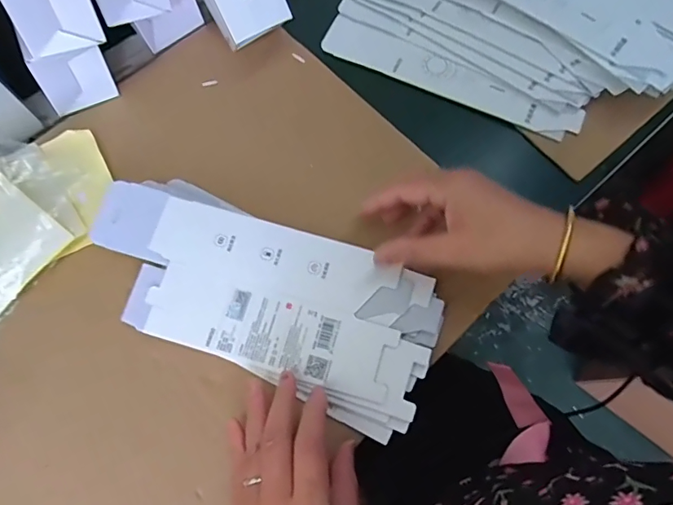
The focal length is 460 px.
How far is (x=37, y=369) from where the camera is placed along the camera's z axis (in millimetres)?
382

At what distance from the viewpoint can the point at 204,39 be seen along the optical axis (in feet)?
1.573

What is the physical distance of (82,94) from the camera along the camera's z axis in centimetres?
44.9

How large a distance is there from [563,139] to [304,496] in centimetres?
40.6

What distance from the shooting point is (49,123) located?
1.510ft

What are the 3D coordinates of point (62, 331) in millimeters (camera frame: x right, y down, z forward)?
(-234, 68, 394)

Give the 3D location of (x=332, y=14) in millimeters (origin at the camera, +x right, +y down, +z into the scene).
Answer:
(-4, -264, 512)

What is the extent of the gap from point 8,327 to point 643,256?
0.488m

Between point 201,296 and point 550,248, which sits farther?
point 201,296

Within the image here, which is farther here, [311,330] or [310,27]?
[310,27]

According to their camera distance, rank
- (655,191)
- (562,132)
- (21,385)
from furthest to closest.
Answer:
(655,191)
(562,132)
(21,385)

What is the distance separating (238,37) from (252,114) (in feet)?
0.242

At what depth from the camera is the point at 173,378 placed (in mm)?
389

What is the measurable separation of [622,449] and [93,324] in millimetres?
1171

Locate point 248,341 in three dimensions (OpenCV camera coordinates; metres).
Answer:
(-0.072, 0.074, 0.381)

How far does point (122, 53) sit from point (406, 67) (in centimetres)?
30.4

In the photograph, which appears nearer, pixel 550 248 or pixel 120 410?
pixel 550 248

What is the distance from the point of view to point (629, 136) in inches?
18.07

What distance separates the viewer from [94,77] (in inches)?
17.36

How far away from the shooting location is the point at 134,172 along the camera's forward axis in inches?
17.99

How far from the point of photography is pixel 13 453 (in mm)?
362

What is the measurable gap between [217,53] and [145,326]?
0.286 metres

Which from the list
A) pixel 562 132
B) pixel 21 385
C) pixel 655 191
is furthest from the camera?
pixel 655 191
